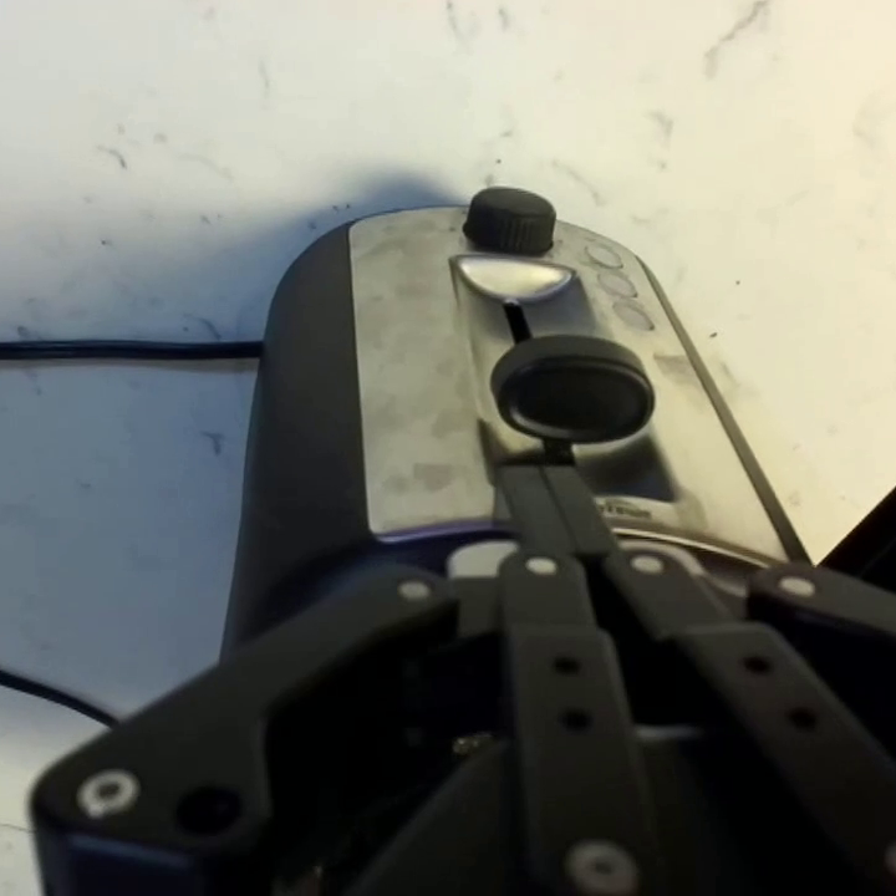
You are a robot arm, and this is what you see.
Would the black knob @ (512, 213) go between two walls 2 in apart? Yes
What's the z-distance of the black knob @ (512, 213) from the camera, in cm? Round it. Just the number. 28
